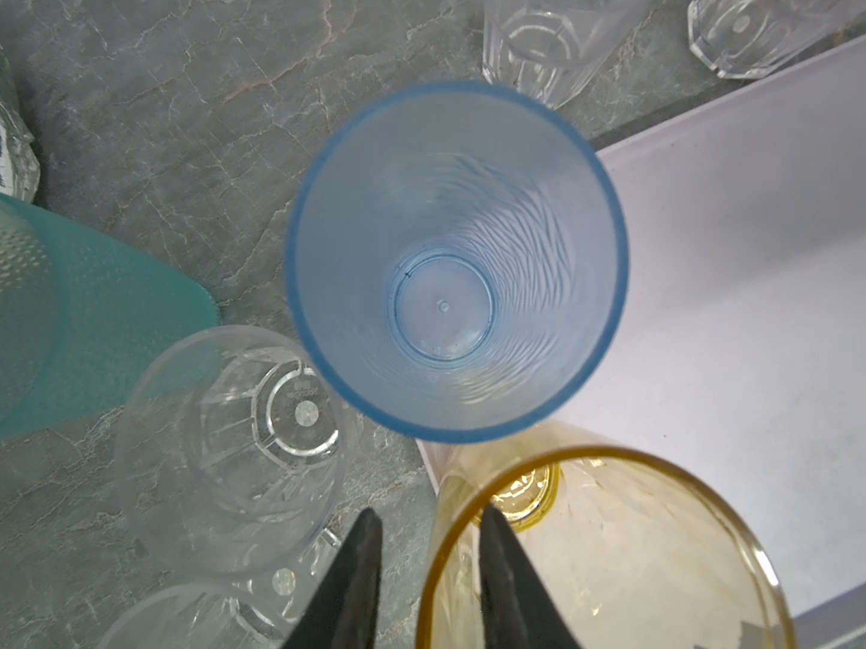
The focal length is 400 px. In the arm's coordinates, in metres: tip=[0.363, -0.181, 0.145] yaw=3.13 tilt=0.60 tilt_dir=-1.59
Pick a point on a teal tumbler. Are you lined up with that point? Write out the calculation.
Teal tumbler: at (19, 316)
Where the gripper would land, going straight down: (433, 521)
Offset right in the picture ≈ -0.137 m
Offset up in the picture ≈ 0.048 m
Picture right, in the arm's axes = (cos(yaw), sin(yaw)) = (cos(3.13), sin(3.13)) = (-1.000, 0.012)
Picture up, in the arm's axes = (-sin(yaw), cos(yaw)) = (-0.012, -1.000)
Move = offset right · picture right + offset up · picture up = -0.137 · (-1.000, 0.012) + 0.048 · (-0.012, -1.000) = (0.136, -0.050) m
Target = tip + move = (0.363, -0.181) + (0.136, -0.050) = (0.499, -0.231) m
Length of the move = √(0.136² + (-0.050)²) = 0.145 m
Lined up (within 0.02 m)? 0.145 ≥ 0.02, so no
